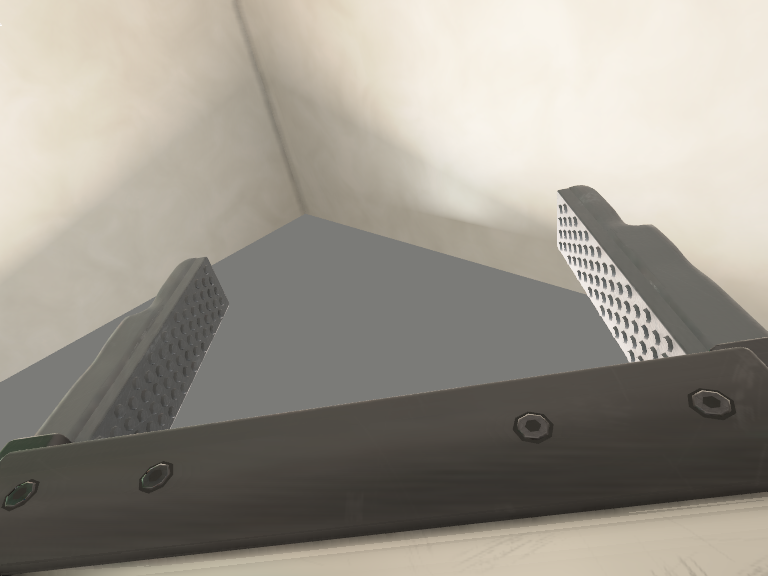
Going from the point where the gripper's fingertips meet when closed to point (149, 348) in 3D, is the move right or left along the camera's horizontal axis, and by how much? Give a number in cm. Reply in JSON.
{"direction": "left", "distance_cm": 5.7}

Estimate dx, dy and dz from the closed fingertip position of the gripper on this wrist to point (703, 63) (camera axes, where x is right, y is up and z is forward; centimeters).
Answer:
(97.4, 67.2, 128.1)

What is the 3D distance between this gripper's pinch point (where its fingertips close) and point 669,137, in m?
1.82

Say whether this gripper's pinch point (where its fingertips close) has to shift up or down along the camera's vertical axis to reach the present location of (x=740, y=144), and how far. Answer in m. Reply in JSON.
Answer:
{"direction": "up", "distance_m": 0.437}

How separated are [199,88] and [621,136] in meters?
2.43

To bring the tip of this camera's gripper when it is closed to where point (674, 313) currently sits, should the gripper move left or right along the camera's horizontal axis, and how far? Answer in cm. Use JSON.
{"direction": "right", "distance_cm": 5.5}

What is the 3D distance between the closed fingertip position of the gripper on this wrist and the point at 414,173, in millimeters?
2519

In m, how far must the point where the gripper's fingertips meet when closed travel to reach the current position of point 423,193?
2.53

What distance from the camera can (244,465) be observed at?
2.46 inches

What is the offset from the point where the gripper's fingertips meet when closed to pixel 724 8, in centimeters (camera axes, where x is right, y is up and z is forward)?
(96.7, 78.1, 118.2)

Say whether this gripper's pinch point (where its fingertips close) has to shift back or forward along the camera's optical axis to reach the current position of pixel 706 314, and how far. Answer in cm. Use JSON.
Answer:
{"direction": "back", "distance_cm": 6.8}

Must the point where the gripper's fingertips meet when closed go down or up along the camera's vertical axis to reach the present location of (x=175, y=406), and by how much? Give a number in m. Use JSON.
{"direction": "down", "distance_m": 0.043}

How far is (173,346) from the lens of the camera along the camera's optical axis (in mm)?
125

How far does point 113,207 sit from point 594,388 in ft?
10.44

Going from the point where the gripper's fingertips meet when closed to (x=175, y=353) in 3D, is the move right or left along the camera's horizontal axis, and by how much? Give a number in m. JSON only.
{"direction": "left", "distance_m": 0.055}

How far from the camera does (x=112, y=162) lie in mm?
2694

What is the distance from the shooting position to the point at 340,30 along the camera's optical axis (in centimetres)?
242.3

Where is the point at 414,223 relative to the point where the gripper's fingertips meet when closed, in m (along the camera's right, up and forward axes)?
(0.184, 0.374, 2.662)

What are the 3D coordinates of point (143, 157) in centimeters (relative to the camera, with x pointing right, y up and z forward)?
(-143.0, 77.6, 279.8)

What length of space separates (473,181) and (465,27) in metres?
0.68
